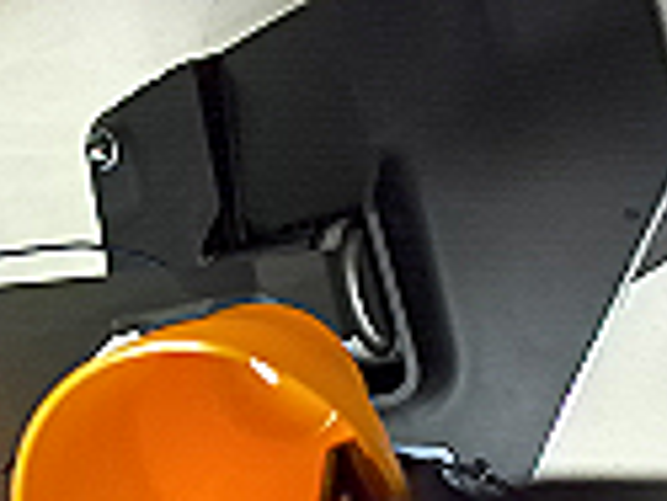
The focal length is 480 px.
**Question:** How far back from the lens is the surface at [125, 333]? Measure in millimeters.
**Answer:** About 228 mm.

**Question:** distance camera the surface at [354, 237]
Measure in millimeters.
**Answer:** About 404 mm.

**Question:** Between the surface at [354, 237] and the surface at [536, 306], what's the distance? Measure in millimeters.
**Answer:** About 154 mm.

